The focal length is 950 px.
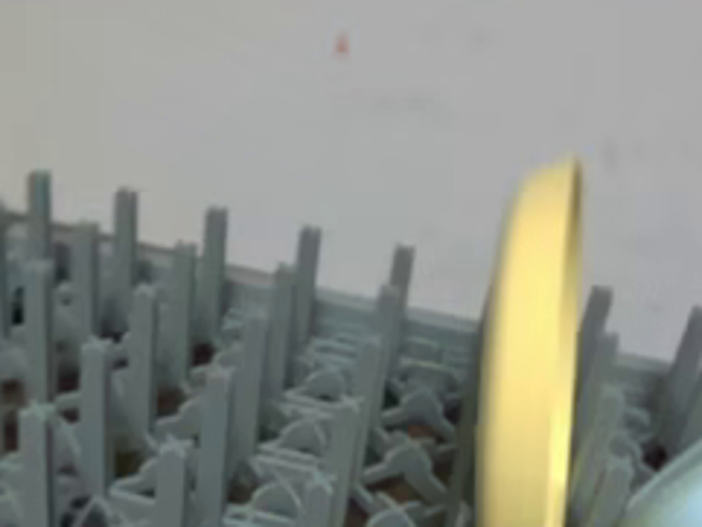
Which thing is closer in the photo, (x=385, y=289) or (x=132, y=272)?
(x=385, y=289)

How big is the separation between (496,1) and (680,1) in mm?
102

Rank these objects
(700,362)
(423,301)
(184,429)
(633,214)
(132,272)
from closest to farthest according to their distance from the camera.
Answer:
(184,429) < (700,362) < (132,272) < (633,214) < (423,301)

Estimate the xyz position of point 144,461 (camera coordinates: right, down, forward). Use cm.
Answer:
(-9.9, 9.5, 44.4)

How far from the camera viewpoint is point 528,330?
27.4cm

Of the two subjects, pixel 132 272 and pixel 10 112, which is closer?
pixel 132 272

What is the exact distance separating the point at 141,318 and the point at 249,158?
8.86 inches

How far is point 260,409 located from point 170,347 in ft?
0.272

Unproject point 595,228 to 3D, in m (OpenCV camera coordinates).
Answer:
(0.152, -0.021, 0.601)

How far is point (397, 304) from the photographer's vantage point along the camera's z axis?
499 millimetres

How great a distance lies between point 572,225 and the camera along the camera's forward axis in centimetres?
29.4

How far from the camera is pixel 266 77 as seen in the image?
621 mm

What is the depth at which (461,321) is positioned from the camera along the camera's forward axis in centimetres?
58.4

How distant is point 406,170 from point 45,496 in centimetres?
34.3

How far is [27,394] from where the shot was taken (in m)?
0.462

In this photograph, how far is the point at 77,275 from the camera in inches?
20.78

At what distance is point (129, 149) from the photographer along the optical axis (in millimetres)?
664

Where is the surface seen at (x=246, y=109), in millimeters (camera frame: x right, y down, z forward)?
(-70, -100, 632)

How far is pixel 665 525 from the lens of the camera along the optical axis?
12.69 inches

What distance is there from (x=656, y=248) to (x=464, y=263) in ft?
0.395

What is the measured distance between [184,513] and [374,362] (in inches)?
4.89

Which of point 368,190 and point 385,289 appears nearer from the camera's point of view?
point 385,289

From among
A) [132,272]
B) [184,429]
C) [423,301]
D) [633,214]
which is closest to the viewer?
[184,429]
